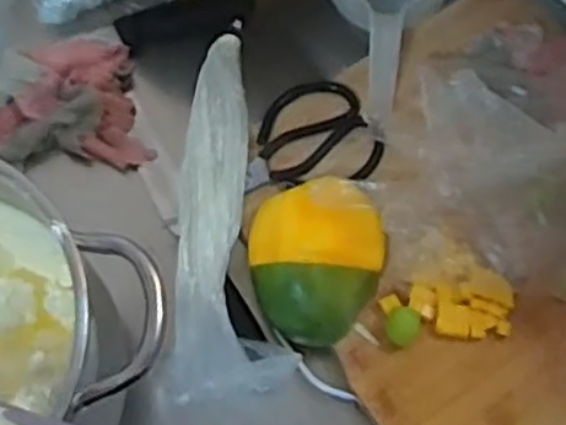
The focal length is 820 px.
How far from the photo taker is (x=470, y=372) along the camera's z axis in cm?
61.9

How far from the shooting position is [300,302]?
1.983 ft

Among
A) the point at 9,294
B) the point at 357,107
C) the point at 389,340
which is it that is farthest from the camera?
the point at 357,107

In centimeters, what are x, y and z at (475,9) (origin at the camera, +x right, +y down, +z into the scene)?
(17.6, -18.6, 75.1)

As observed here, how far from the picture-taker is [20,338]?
577mm

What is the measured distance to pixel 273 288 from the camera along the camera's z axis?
61.5 centimetres

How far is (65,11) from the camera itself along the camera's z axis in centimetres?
73.9

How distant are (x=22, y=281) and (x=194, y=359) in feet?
0.43

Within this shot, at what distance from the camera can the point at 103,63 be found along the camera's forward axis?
0.71 meters

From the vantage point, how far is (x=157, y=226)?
671mm

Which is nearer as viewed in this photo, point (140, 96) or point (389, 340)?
point (389, 340)

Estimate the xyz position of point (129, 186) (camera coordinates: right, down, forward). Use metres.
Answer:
(-0.131, -0.023, 0.699)

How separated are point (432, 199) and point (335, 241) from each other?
82mm

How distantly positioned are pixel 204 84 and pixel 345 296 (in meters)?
0.22

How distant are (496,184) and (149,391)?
300 mm

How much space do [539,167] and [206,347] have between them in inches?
10.41

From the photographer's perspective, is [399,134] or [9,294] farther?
[399,134]

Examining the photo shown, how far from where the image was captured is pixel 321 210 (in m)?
0.64

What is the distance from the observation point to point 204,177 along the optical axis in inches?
25.47

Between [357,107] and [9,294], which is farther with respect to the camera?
[357,107]

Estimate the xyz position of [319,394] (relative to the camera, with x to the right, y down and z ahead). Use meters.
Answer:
(0.028, 0.138, 0.626)

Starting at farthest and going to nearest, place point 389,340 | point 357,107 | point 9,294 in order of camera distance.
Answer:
point 357,107
point 389,340
point 9,294

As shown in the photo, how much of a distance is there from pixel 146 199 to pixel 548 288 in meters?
0.33
